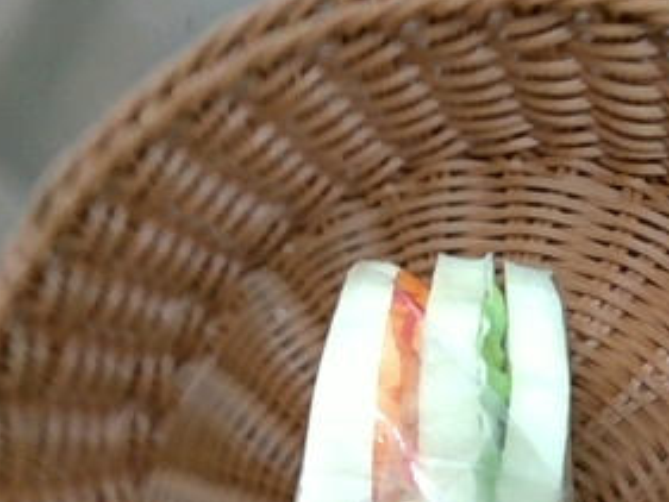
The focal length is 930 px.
**Which is nearer to the camera, would you say: the point at <413, 424> or the point at <329, 143>?
[a] the point at <329, 143>
[b] the point at <413, 424>**
b

**If you measured from the camera, would the point at <98, 481> or the point at <384, 341> be closer?
[a] the point at <384, 341>
[b] the point at <98, 481>**
a

**depth from camera for the point at <258, 448>
[a] 18.3 centimeters
[b] 26.5 centimeters
[c] 12.6 centimeters**
b

**I want to know how far the point at <258, 448> is from the point at <329, 143>.
[a] 15.6 centimeters
[b] 8.7 centimeters**
b

**Does the point at <279, 339> sit beyond the 17 centimeters mark from the camera?
[a] Yes
[b] No**
a

